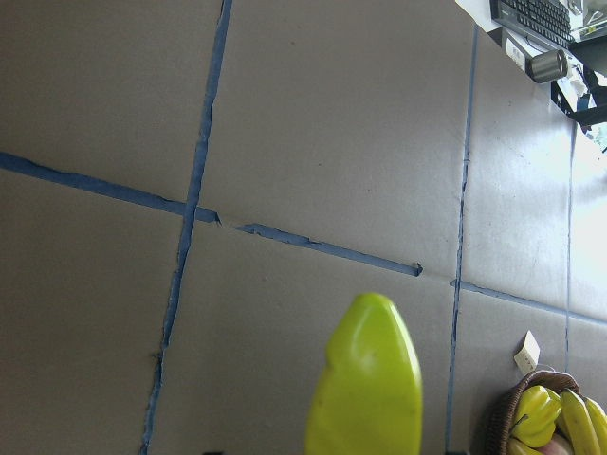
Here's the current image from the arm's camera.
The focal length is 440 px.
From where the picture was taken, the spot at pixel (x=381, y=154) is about 499 mm away.
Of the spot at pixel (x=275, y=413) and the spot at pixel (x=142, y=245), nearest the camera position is the spot at pixel (x=142, y=245).
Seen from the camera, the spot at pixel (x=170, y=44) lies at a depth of 340 mm.
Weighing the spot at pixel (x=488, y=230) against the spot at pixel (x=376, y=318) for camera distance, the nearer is the spot at pixel (x=376, y=318).
